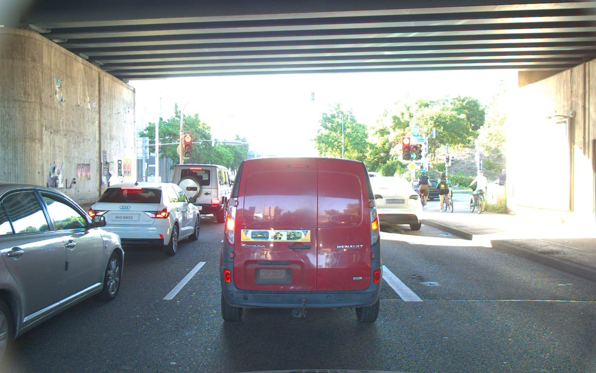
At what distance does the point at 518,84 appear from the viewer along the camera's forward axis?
19057 mm

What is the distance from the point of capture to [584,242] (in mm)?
11278

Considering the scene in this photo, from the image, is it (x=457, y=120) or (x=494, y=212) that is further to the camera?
(x=457, y=120)

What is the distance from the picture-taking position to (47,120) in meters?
12.8

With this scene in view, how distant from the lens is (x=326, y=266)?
5044mm

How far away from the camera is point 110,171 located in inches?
677

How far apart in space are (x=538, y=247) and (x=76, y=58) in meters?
13.1

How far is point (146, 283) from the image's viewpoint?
24.4ft

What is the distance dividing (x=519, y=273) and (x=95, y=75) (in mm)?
13542

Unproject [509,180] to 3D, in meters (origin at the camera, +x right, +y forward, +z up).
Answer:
(8.16, 19.80, 0.11)

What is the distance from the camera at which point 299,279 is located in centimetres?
503

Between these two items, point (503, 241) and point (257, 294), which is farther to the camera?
point (503, 241)

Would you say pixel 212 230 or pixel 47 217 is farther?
pixel 212 230

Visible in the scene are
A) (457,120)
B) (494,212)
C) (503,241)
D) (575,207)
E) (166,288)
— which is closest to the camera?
(166,288)

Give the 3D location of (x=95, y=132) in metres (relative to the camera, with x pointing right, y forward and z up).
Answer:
(-6.59, 15.90, 1.53)

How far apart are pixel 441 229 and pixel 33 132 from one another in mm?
11807

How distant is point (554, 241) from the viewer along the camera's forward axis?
37.8ft

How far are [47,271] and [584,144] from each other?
14862 mm

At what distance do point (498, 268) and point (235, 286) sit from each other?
5840 millimetres

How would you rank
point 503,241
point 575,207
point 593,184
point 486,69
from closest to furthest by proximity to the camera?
point 503,241 < point 593,184 < point 575,207 < point 486,69

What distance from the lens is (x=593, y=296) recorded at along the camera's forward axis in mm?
6993

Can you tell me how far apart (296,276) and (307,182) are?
2.98 feet

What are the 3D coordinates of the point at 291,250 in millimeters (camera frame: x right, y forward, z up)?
(-119, 5054, -639)
